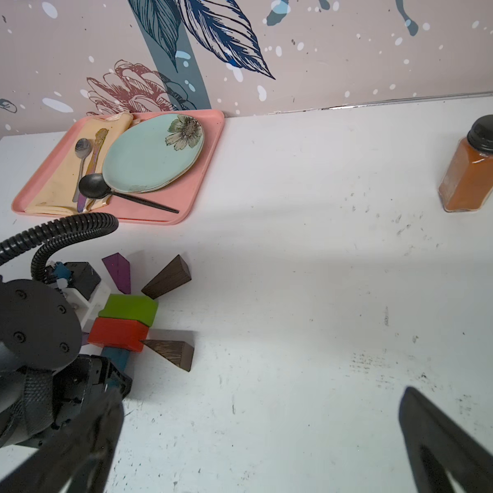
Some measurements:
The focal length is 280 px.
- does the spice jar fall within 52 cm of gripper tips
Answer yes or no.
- yes
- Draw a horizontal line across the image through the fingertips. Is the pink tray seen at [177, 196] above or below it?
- above
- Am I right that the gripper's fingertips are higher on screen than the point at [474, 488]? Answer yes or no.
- yes
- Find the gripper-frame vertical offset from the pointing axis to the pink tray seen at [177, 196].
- down 5.3 cm
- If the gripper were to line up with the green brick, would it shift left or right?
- left
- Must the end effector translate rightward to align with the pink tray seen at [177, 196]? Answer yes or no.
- no
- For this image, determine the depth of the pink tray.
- about 46.8 cm
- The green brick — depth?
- about 34.7 cm
